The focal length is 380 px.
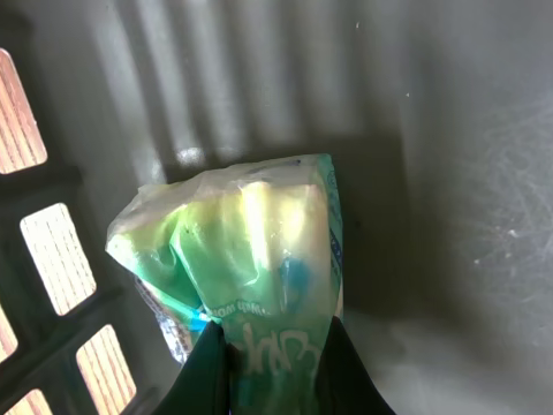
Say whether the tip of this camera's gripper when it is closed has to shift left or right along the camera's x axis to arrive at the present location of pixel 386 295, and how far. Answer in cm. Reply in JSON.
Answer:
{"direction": "right", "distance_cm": 3.4}

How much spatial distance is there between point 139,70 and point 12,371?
0.246 feet

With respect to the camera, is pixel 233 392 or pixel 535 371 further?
pixel 535 371

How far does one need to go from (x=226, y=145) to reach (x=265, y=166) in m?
0.01

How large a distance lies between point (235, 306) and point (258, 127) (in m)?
0.04

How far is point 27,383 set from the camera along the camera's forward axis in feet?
0.26

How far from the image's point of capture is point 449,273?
94mm

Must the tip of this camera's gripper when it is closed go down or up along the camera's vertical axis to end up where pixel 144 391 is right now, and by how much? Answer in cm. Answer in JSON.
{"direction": "down", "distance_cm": 1.9}

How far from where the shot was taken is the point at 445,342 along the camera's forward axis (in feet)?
0.33

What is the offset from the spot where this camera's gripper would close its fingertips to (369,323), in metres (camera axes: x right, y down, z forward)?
(0.030, -0.002, 0.010)

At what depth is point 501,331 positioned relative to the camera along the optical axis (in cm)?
9.6

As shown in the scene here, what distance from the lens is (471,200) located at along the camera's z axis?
87 millimetres

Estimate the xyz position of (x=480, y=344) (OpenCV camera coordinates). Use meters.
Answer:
(0.053, 0.036, 0.099)

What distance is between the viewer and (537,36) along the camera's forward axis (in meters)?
0.07

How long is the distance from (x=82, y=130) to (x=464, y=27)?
0.302 ft

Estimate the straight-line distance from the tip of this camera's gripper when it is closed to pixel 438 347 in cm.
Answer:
4.9

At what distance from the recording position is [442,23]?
3.00 inches

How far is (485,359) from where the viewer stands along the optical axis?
100 mm

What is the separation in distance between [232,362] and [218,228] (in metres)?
0.03

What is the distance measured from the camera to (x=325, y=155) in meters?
0.09

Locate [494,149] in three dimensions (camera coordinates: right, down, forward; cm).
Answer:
(4.7, -1.3, 8.2)

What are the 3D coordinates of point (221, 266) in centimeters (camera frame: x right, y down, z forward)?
(-1.1, 1.2, 7.5)

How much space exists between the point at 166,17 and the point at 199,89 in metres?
0.02

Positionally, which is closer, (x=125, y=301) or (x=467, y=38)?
(x=467, y=38)
